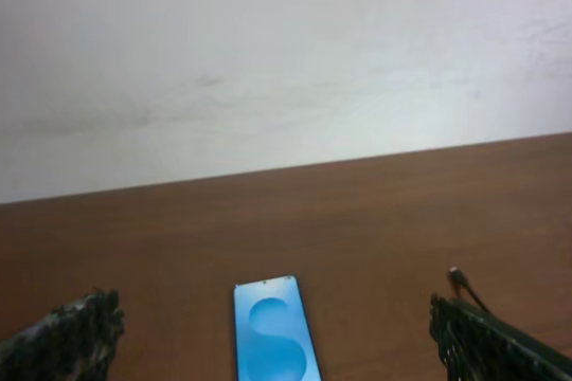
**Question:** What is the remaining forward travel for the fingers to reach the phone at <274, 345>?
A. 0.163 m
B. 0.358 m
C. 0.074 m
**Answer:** A

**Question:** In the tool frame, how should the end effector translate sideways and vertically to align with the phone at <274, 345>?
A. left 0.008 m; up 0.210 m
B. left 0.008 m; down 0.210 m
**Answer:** B

